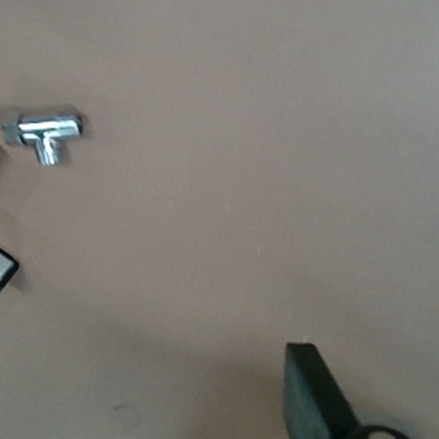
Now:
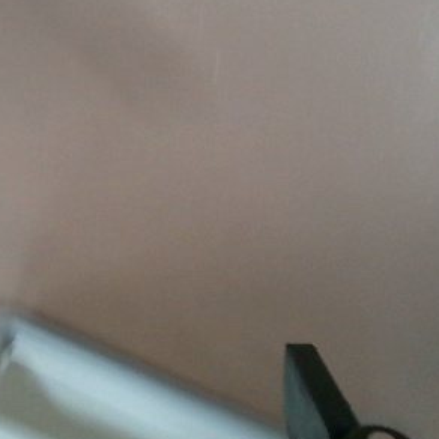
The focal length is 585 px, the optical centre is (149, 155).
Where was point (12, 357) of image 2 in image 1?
out of view
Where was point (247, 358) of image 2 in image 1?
out of view
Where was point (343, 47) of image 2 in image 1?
[392, 313]
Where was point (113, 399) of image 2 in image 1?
out of view
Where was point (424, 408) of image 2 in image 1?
out of view
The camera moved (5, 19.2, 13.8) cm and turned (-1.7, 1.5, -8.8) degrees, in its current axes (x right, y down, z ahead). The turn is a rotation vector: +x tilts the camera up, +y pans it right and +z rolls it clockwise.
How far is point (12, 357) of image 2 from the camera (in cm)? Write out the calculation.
Match in image 1: out of view, so can't triangulate
Depth ~ 38.2 cm
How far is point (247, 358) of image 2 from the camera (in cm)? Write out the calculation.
Match in image 1: out of view, so can't triangulate
Depth ~ 38.3 cm
